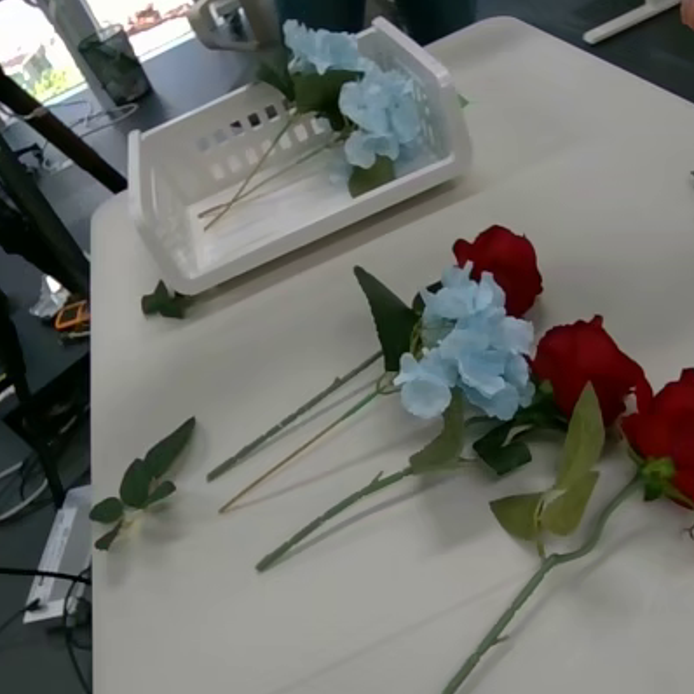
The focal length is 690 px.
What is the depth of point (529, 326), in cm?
51.0
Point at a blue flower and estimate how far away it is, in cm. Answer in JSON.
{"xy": [307, 51], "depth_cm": 77.9}
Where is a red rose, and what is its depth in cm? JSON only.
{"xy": [691, 435], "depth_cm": 39.2}
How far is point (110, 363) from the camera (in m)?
0.757
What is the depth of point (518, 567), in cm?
44.3
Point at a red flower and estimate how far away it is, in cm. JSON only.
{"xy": [564, 358], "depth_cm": 47.7}
